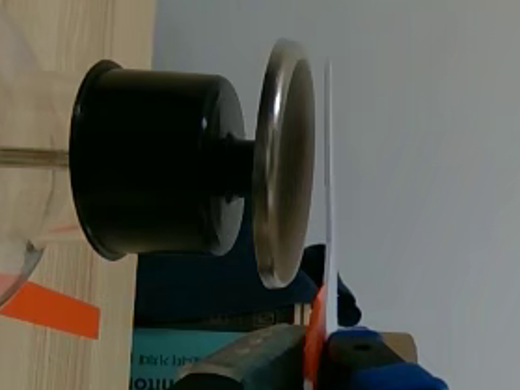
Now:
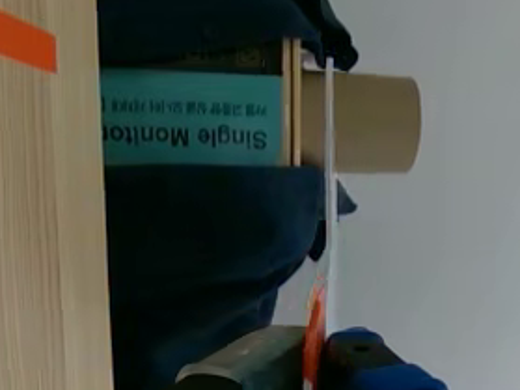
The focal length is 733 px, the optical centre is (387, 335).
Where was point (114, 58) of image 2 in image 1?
[147, 319]
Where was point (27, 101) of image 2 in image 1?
[70, 365]
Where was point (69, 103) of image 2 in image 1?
[105, 363]
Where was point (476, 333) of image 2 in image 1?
out of view
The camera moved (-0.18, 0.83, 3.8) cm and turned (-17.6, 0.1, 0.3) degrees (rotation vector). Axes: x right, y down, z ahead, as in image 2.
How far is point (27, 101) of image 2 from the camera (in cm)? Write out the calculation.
Match in image 1: (70, 365)
Lens distortion: too large to triangulate
Estimated depth ≈ 35.0 cm
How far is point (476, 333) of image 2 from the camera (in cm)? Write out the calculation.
Match in image 1: out of view, so can't triangulate
Estimated depth ≈ 156.1 cm
